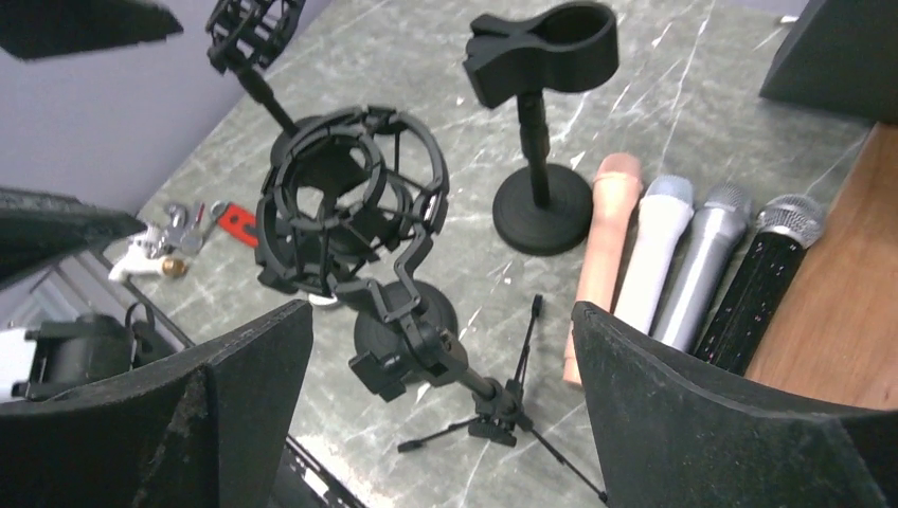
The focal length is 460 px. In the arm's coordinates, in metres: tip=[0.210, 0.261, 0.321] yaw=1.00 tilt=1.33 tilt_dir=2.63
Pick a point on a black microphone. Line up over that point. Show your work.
Black microphone: at (790, 217)
Where the gripper would land: (536, 417)
Offset right in the image ≈ 0.236 m
Offset up in the image ≈ 0.153 m
Image right, in the arm's axes = (cos(yaw), sin(yaw)) = (cos(1.00), sin(1.00)) = (0.540, 0.841)
Image up, in the arm's axes = (-sin(yaw), cos(yaw)) = (-0.841, 0.540)
Move = offset right · image right + offset up · image up = 0.236 · (0.540, 0.841) + 0.153 · (-0.841, 0.540) = (-0.001, 0.281) m
New position = tip + move = (0.210, 0.261) + (-0.001, 0.281) = (0.209, 0.542) m
Length of the move = √((-0.001)² + 0.281²) = 0.281 m
Lined up before the move (within 0.02 m)? 0.281 ≥ 0.02, so no
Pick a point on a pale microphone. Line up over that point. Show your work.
Pale microphone: at (615, 182)
Where the gripper would land: (536, 417)
Offset right in the image ≈ 0.097 m
Offset up in the image ≈ 0.212 m
Image right, in the arm's axes = (cos(yaw), sin(yaw)) = (cos(1.00), sin(1.00)) = (0.540, 0.841)
Image up, in the arm's axes = (-sin(yaw), cos(yaw)) = (-0.841, 0.540)
Move = offset right · image right + offset up · image up = 0.097 · (0.540, 0.841) + 0.212 · (-0.841, 0.540) = (-0.126, 0.196) m
New position = tip + move = (0.210, 0.261) + (-0.126, 0.196) = (0.084, 0.457) m
Length of the move = √((-0.126)² + 0.196²) = 0.233 m
Lined up before the move (within 0.02 m)? 0.233 ≥ 0.02, so no
